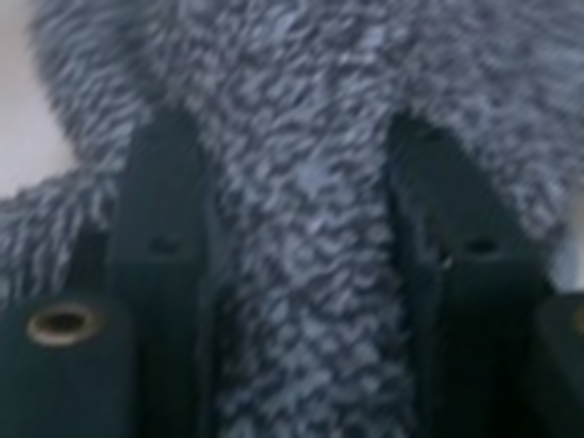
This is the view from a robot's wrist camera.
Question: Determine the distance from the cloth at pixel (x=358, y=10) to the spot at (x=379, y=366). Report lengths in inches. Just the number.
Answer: 1.6

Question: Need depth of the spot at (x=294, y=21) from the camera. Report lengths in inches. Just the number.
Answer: 3.7

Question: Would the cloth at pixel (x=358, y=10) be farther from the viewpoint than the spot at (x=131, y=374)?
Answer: Yes.

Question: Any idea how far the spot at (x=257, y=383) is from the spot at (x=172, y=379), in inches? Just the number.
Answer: 0.4

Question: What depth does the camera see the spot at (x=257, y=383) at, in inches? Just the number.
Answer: 3.1

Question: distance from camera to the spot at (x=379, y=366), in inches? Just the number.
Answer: 3.1

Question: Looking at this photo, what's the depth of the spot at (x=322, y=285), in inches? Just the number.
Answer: 3.2

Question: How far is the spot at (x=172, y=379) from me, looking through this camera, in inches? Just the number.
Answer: 2.8

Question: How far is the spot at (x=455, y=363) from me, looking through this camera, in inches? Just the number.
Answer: 2.9

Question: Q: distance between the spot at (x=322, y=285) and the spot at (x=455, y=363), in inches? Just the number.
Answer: 0.5

